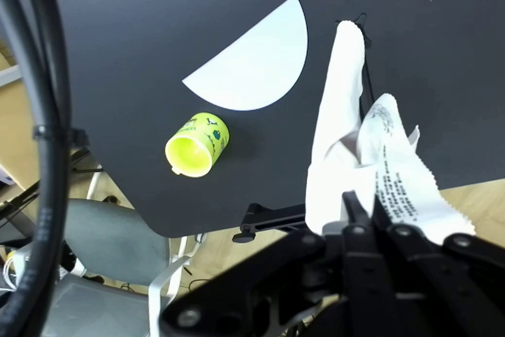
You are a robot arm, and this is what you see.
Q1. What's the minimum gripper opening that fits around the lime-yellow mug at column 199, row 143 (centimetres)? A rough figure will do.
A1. 9 centimetres

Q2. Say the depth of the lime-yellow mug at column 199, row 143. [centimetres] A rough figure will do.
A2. 62 centimetres

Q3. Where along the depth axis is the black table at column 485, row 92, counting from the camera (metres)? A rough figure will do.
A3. 0.57 metres

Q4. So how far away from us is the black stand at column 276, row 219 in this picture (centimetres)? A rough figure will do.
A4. 55 centimetres

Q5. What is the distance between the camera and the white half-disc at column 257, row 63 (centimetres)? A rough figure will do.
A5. 61 centimetres

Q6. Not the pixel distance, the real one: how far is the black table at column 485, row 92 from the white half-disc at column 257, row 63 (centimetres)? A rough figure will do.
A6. 38 centimetres

